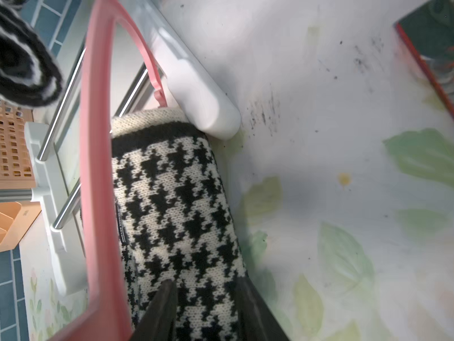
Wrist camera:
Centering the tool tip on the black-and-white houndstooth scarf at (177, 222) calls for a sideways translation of 18 mm left.
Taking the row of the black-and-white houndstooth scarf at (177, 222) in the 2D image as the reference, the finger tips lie below it.
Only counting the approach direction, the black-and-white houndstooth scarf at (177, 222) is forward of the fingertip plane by 51 mm.
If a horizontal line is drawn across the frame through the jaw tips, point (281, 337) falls below it.
